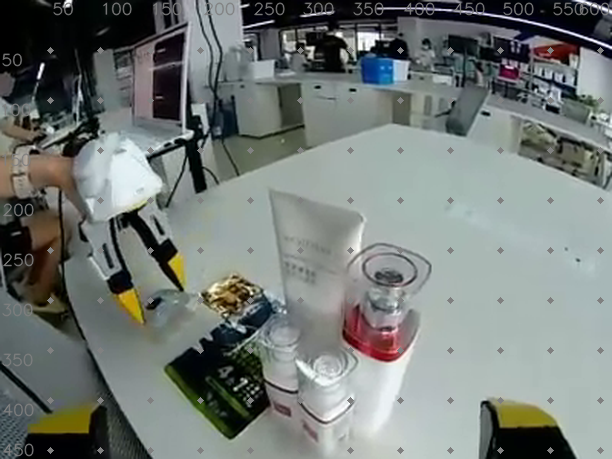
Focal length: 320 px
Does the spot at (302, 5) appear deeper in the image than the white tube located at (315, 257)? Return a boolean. True
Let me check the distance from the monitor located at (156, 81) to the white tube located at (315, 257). 27 inches.
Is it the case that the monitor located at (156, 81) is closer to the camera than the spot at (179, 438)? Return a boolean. False
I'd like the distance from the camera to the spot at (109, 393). 10 inches.
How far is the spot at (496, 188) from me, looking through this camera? 25 inches.
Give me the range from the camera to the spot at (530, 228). 19 inches.
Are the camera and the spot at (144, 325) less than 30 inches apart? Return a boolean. True
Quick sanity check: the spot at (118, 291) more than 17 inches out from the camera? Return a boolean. False
